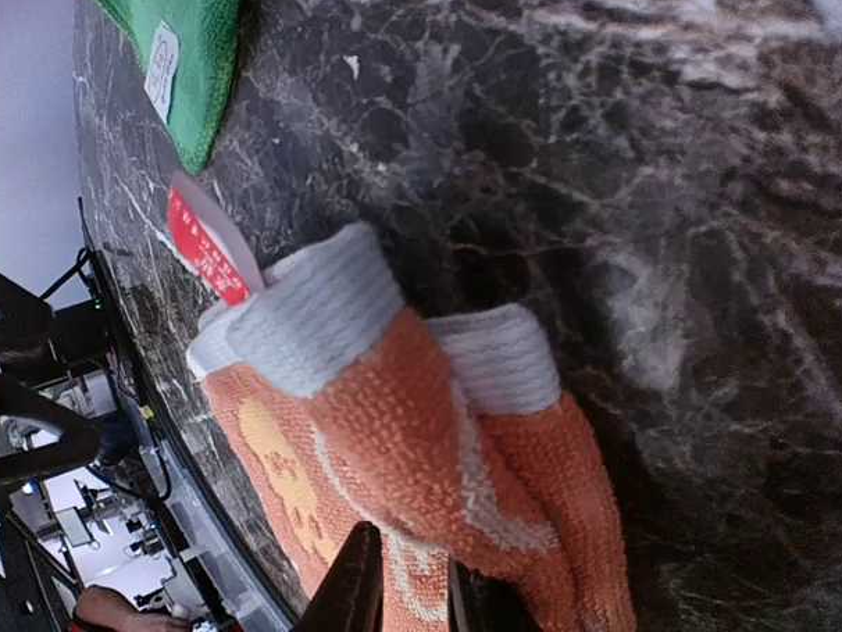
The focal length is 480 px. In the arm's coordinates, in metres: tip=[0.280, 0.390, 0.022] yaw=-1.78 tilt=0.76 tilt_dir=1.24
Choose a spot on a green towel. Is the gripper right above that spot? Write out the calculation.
Green towel: pixel (203, 35)
Going straight down, the gripper lands at: (450, 514)
Gap right in the picture ~ -0.079 m
Gap up in the picture ~ 0.111 m
Picture right, in the arm's axes = (cos(yaw), sin(yaw)) = (cos(-1.78), sin(-1.78)) = (-0.208, -0.978)
Picture up, in the arm's axes = (-sin(yaw), cos(yaw)) = (0.978, -0.208)
Move = gap right * picture right + gap up * picture up = -0.079 * (-0.208, -0.978) + 0.111 * (0.978, -0.208) = (0.125, 0.054) m
Target = tip + move = (0.280, 0.390) + (0.125, 0.054) = (0.405, 0.444) m
Distance to move = sqrt(0.125**2 + 0.054**2) = 0.136 m
Lined up (within 0.02 m)? 0.136 >= 0.02, so no
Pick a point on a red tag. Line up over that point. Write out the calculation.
Red tag: pixel (195, 243)
Going straight down, the gripper lands at: (450, 514)
Gap right in the picture ~ -0.057 m
Gap up in the picture ~ 0.058 m
Picture right, in the arm's axes = (cos(yaw), sin(yaw)) = (cos(-1.78), sin(-1.78)) = (-0.208, -0.978)
Picture up, in the arm's axes = (-sin(yaw), cos(yaw)) = (0.978, -0.208)
Move = gap right * picture right + gap up * picture up = -0.057 * (-0.208, -0.978) + 0.058 * (0.978, -0.208) = (0.069, 0.044) m
Target = tip + move = (0.280, 0.390) + (0.069, 0.044) = (0.349, 0.434) m
Distance to move = sqrt(0.069**2 + 0.044**2) = 0.082 m
Lined up already (within 0.02 m)? 0.082 >= 0.02, so no
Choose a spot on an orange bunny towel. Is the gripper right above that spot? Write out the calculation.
Orange bunny towel: pixel (435, 431)
Going straight down, the gripper lands at: (450, 514)
Gap right in the picture ~ 0.013 m, after correcting for the viewing angle (in raw pixels, the point is left of the landing spot)
Gap up in the picture ~ 0.043 m
Picture right, in the arm's axes = (cos(yaw), sin(yaw)) = (cos(-1.78), sin(-1.78)) = (-0.208, -0.978)
Picture up, in the arm's axes = (-sin(yaw), cos(yaw)) = (0.978, -0.208)
Move = gap right * picture right + gap up * picture up = 0.013 * (-0.208, -0.978) + 0.043 * (0.978, -0.208) = (0.039, -0.022) m
Target = tip + move = (0.280, 0.390) + (0.039, -0.022) = (0.319, 0.368) m
Distance to move = sqrt(0.039**2 + (-0.022)**2) = 0.045 m
Lined up (within 0.02 m)? 0.045 >= 0.02, so no
